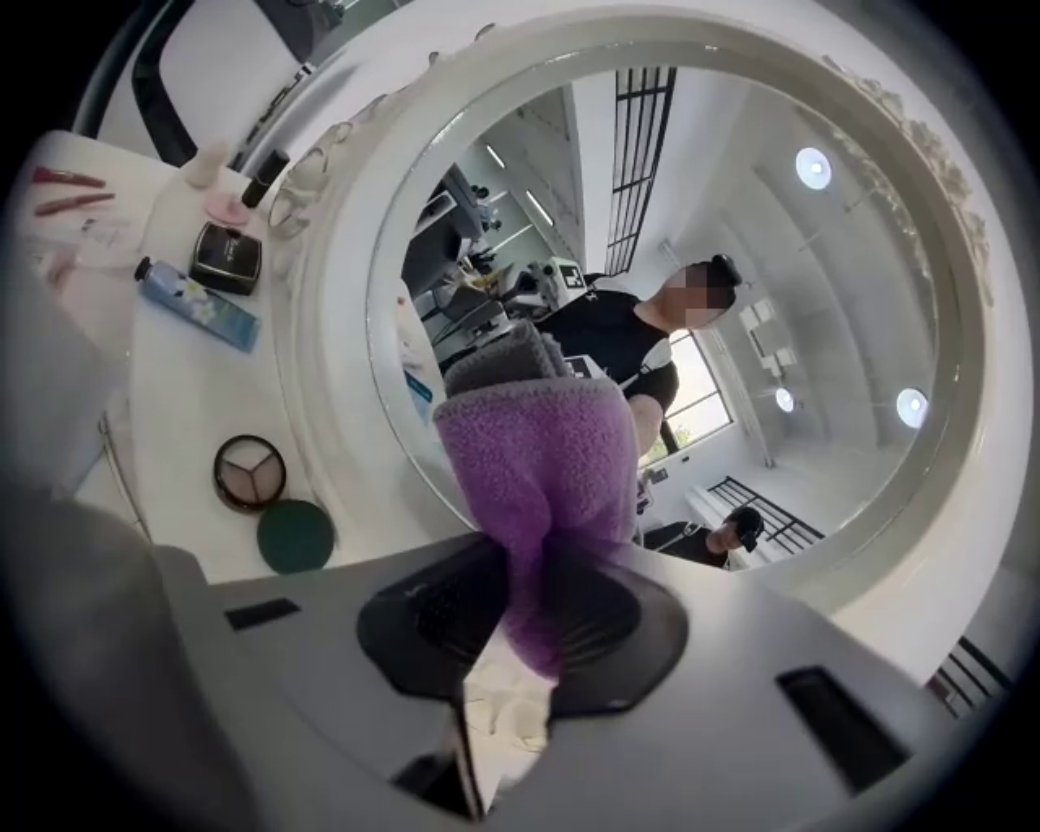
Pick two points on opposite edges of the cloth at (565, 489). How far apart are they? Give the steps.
Physical size ≈ 7.1 cm
Edges: (476, 520), (636, 466)
Size in the image = √((636 − 476)² + (520 − 466)²) = 169 px
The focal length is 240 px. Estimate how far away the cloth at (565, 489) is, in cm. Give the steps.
Distance = focal length × physical size / size in the image = 240 × 7.1 / 169 = 10.1 cm
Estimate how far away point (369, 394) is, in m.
0.13
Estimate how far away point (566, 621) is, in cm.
8.0
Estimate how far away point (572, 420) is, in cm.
9.3
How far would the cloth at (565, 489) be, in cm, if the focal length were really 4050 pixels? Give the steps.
Distance = focal length × physical size / size in the image = 4050 × 7.1 / 169 = 170.1 cm
